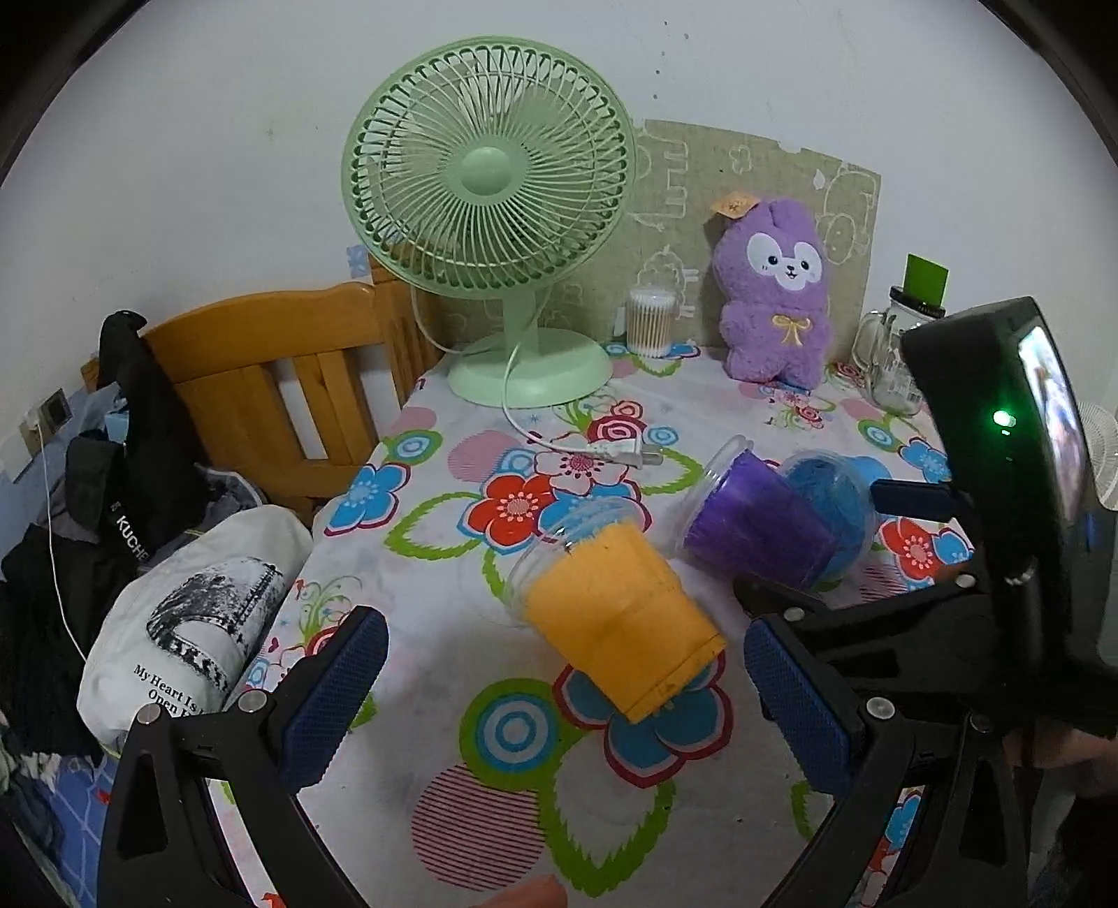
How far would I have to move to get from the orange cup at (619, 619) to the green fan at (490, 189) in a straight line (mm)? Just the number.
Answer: 268
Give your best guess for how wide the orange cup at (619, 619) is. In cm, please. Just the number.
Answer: 5.8
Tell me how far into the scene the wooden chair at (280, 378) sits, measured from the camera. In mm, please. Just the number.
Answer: 555
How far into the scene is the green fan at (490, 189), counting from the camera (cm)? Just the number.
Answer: 23.3
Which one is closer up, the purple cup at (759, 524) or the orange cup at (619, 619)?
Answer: orange cup
